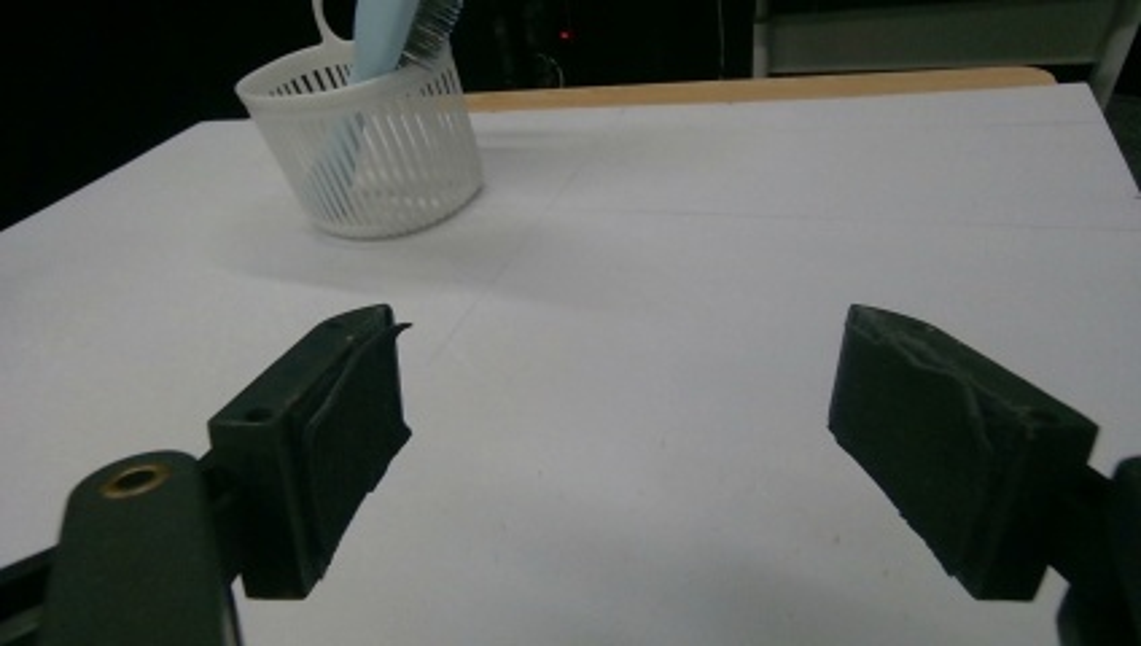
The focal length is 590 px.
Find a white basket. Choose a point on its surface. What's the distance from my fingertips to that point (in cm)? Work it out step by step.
Where the fingertips would meet: at (615, 356), depth ≈ 11.2 cm
White basket: at (370, 141), depth ≈ 31.7 cm
Ahead = object depth - fingertip depth = 31.7 - 11.2 = 20.5 cm
Right of the fingertips ≈ -11.7 cm
Down from the fingertips ≈ -10.5 cm
Distance = √(ahead² + right² + down²) = √(20.5² + (-11.7)² + (-10.5)²) = 25.8 cm
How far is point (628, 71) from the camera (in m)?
1.885
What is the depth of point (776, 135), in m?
0.369
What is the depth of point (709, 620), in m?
0.162
